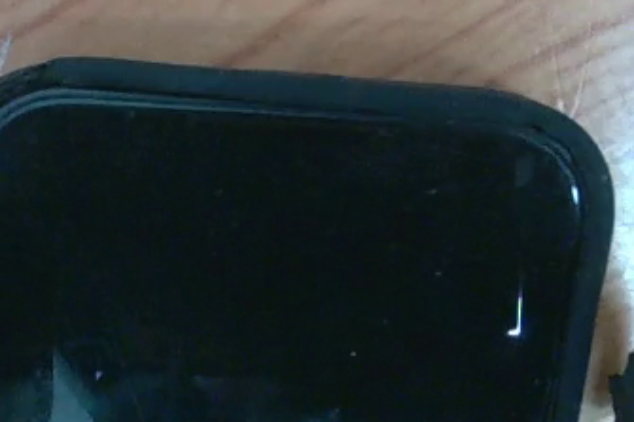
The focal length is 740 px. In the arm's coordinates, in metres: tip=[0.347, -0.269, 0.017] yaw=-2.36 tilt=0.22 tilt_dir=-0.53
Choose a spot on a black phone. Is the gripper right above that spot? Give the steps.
Black phone: at (277, 311)
Spot straight below the gripper: (261, 394)
Error right in the picture ≈ 0.001 m
Error up in the picture ≈ 0.014 m
Picture right, in the arm's axes = (cos(yaw), sin(yaw)) = (cos(-2.36), sin(-2.36)) = (-0.710, -0.704)
Picture up, in the arm's axes = (-sin(yaw), cos(yaw)) = (0.704, -0.710)
Move = error right × picture right + error up × picture up = 0.001 × (-0.710, -0.704) + 0.014 × (0.704, -0.710) = (0.009, -0.011) m
Goal = tip + move = (0.347, -0.269) + (0.009, -0.011) = (0.356, -0.280) m
Length of the move = √(0.009² + (-0.011)²) = 0.014 m
Lined up (within 0.02 m)? 0.014 < 0.02, so yes
